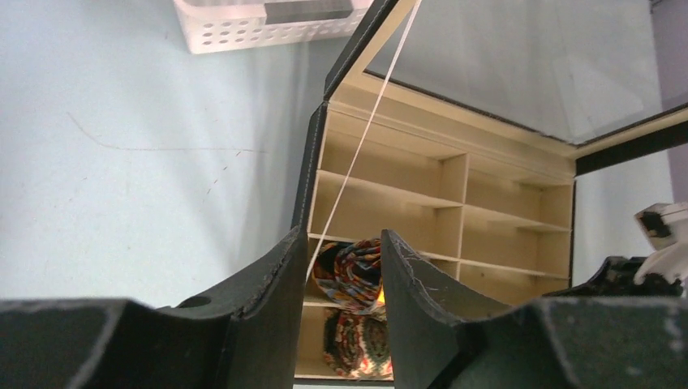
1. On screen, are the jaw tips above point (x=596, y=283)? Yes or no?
Yes.
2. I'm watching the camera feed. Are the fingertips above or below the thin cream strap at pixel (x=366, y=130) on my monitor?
The fingertips appear below the thin cream strap at pixel (x=366, y=130) in the shot.
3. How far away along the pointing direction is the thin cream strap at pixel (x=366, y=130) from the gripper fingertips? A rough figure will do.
0.20 metres from the fingertips.
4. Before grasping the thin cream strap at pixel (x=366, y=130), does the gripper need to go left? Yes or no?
no
